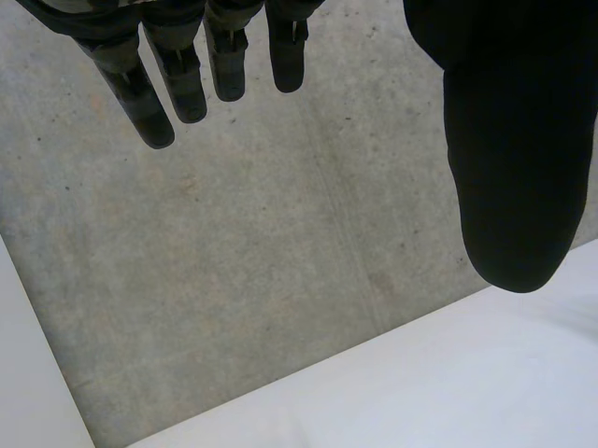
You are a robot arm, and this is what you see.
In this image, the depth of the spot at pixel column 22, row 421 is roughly 50.8 cm.
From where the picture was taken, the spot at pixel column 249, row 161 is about 68.1 cm away.
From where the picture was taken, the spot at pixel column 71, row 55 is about 62.3 cm away.
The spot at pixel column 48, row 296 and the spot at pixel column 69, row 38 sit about 44.6 cm from each other.
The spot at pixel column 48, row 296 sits 63.2 cm from the camera.
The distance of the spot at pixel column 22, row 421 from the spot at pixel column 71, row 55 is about 57.8 cm.
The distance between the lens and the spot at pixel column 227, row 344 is 68.8 cm.
